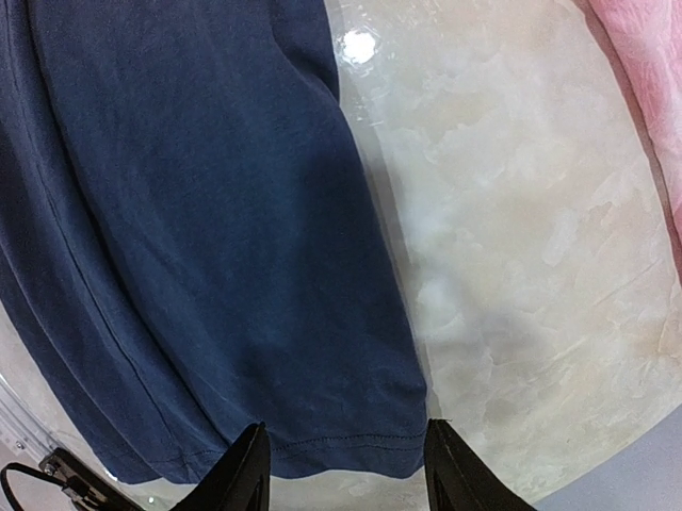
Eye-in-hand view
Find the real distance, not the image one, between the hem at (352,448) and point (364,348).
6.7 cm.

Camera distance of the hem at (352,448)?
17.5 cm.

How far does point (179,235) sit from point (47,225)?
7.5 cm.

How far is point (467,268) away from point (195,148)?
11.7 cm.

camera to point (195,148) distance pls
12.5 cm.

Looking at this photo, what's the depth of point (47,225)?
13.4 cm.

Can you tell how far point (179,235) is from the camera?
13.7 cm.

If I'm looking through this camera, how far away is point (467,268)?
14.3 cm.

